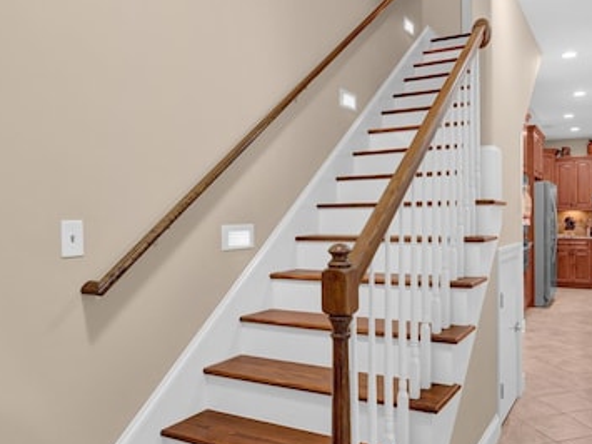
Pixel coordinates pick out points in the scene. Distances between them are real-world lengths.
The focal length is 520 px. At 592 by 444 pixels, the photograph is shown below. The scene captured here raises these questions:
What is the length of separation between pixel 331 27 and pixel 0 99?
203 cm

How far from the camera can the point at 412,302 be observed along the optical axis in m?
1.76

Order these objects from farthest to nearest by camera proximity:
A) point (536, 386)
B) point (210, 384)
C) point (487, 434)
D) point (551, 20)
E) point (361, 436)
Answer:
point (551, 20) > point (536, 386) > point (487, 434) > point (210, 384) > point (361, 436)

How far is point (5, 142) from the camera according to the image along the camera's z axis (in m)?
1.64

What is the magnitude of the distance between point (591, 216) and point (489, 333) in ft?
30.9

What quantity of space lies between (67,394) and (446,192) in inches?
61.7

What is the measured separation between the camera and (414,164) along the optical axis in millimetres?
1656

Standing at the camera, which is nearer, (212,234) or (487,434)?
(212,234)

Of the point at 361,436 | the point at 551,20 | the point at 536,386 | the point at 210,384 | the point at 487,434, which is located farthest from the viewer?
the point at 551,20

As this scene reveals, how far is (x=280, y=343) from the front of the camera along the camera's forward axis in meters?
2.30

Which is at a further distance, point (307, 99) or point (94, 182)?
point (307, 99)

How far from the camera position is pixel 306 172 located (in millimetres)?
2926

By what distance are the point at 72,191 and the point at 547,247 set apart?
24.7 ft

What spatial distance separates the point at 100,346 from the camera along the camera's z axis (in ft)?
6.13

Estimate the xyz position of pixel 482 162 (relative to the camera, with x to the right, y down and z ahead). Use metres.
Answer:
(0.98, -0.31, 2.59)

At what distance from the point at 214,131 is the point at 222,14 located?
0.54 m

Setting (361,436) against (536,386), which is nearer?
(361,436)

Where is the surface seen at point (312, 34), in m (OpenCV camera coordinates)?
(0.11, -1.08, 2.97)

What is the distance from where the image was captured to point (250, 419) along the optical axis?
209 centimetres

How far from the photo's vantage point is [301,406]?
6.45 feet

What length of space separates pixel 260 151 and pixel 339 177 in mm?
720

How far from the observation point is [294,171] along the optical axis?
283 centimetres

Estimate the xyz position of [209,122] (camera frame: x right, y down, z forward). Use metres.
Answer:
(-0.37, -0.43, 2.29)
